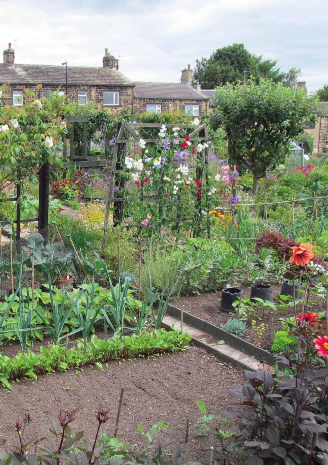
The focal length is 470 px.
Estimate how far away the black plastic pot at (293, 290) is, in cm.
477.3
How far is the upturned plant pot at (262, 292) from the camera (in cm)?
457.4
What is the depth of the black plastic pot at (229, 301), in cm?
446.1
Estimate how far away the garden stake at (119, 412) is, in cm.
218.9
